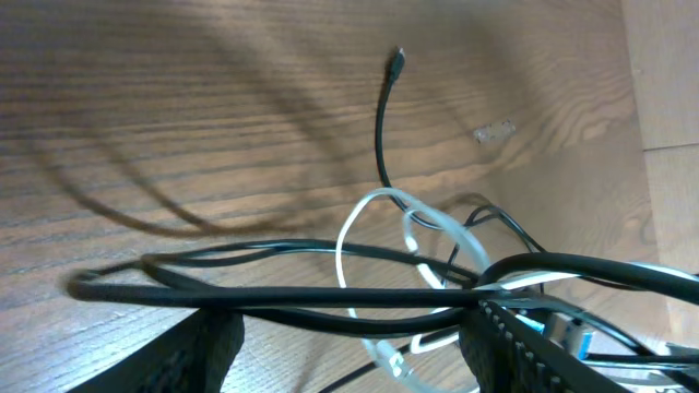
Question: Give me the range from the camera to pixel 391,224. In centimeters, please.
Answer: The camera is separated from pixel 391,224 by 29.1 cm.

Question: need distance pixel 63,150 to pixel 257,214
In centimeters, please.
Answer: Measured point to point, pixel 63,150 and pixel 257,214 are 10.2 cm apart.

Question: Need to know the nearer one: pixel 389,119 or pixel 24,100.
Answer: From the camera's viewpoint, the closer of pixel 389,119 and pixel 24,100 is pixel 24,100.

Question: Is it pixel 162,369 or pixel 63,150 that's farther from the camera?
Answer: Ranking pixel 162,369 and pixel 63,150 by depth, the farther comes out as pixel 63,150.

